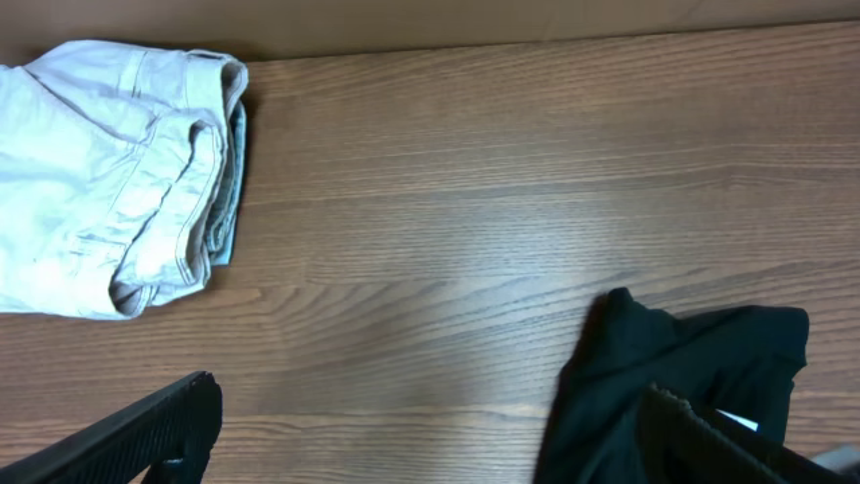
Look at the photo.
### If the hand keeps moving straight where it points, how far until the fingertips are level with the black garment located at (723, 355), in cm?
Counting only the direction the gripper points, the black garment located at (723, 355) is ahead of the jaw tips by 23.3 cm.

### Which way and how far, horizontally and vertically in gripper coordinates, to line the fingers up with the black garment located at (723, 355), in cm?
The sideways and vertical offset from the gripper's axis to the black garment located at (723, 355) is 26.0 cm right and 18.8 cm down.

